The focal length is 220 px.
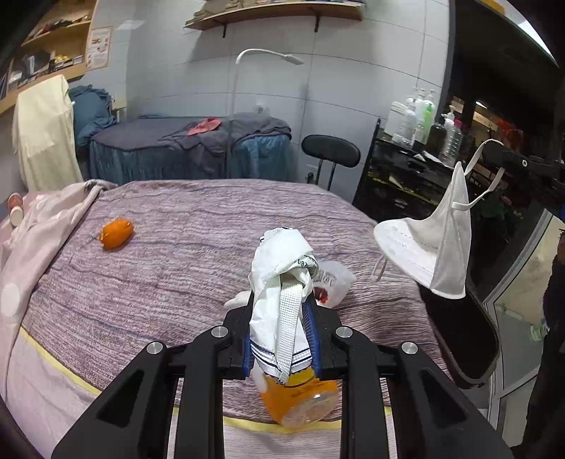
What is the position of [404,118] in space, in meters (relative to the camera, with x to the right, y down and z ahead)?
(0.464, -0.454, 0.648)

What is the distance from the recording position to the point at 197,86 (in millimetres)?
1306

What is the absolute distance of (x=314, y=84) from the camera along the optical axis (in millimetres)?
1001

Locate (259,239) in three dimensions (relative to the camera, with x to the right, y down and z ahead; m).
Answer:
(-0.037, 0.003, 0.327)

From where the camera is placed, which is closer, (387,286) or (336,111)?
(387,286)

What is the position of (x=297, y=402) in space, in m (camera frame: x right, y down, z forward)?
(0.010, 0.115, 0.119)

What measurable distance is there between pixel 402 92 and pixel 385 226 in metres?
1.115

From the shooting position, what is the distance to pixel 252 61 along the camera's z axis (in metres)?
1.053

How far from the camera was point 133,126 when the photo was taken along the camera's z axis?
4.038ft

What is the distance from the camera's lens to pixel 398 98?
839mm

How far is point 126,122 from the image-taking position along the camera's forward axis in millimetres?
1468

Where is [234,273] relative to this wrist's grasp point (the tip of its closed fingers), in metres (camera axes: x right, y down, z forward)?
(-0.066, 0.014, 0.154)

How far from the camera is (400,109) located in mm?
657

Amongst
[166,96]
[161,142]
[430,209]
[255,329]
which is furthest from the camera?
[166,96]

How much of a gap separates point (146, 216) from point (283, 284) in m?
0.375

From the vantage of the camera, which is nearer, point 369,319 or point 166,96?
point 369,319

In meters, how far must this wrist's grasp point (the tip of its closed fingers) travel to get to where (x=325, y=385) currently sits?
0.080

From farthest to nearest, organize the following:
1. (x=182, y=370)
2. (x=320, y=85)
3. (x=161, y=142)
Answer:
(x=320, y=85)
(x=161, y=142)
(x=182, y=370)

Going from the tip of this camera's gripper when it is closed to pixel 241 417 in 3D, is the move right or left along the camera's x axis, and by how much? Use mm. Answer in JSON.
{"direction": "left", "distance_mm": 35}

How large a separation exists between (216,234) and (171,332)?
169 millimetres

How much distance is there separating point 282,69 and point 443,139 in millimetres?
991

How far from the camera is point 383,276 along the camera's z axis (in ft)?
0.933

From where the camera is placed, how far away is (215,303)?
0.251 meters

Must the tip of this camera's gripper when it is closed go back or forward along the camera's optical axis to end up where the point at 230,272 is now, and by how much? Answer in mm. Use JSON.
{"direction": "forward", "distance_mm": 153}

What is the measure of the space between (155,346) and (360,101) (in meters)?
1.260

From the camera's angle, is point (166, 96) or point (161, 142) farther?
point (166, 96)

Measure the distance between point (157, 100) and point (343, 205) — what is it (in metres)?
2.166
